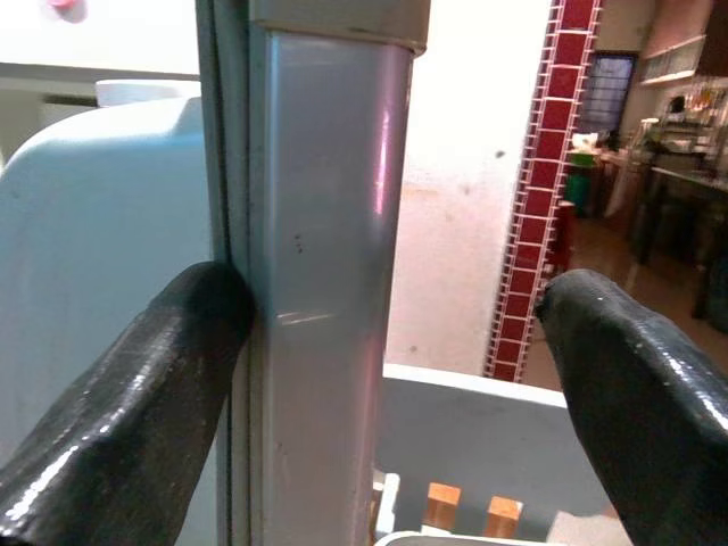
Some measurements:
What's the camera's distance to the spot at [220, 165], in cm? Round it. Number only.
9
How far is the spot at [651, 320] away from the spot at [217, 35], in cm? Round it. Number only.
9
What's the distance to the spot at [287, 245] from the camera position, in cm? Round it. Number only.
9
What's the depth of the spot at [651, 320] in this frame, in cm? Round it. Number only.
7
